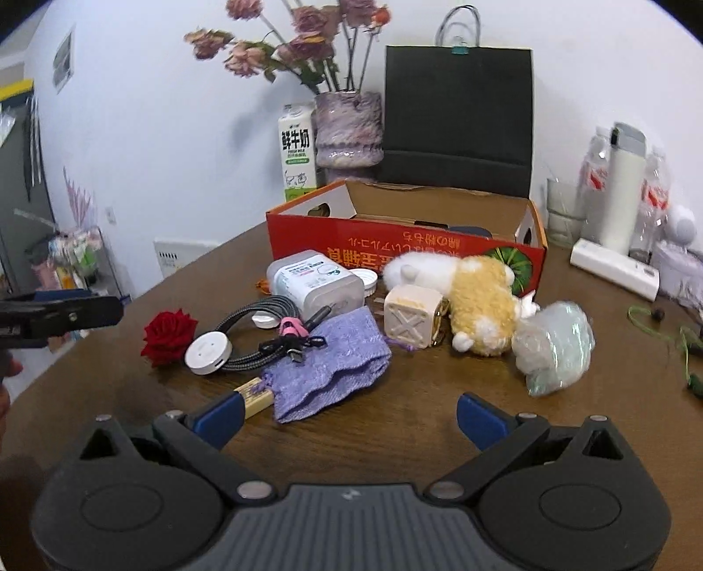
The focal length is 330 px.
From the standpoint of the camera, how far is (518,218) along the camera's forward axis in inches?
18.19

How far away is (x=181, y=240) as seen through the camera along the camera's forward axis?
1051 millimetres

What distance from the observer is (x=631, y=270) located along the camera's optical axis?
33.1cm

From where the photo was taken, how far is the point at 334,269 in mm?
309

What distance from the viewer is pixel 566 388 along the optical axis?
218 mm

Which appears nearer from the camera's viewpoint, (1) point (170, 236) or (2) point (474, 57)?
(2) point (474, 57)

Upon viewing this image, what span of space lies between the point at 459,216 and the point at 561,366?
380mm

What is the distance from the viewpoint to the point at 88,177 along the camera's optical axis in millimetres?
1154

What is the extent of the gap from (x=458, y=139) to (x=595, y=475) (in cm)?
53.5

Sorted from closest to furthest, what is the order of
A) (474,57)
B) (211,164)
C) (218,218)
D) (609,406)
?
(609,406) < (474,57) < (211,164) < (218,218)

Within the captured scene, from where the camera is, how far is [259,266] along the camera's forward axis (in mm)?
432

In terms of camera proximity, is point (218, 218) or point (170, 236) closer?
point (218, 218)

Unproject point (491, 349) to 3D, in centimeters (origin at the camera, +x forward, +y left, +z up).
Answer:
(23.9, -10.8, -2.5)

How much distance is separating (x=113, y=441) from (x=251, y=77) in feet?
2.867

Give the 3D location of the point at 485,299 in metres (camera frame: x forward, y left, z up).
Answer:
(0.241, -0.103, 0.014)

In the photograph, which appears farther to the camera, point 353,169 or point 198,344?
point 353,169

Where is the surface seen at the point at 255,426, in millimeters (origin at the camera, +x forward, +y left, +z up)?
(211, 68, -76)

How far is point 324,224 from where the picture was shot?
36.0 cm

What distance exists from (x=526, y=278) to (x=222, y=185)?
33.73 inches

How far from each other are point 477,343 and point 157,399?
0.262 meters

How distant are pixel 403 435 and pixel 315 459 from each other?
0.059 m

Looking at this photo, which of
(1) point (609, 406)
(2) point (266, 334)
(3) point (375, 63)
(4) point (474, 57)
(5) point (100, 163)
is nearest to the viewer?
(1) point (609, 406)

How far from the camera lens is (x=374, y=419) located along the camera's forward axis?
215 mm
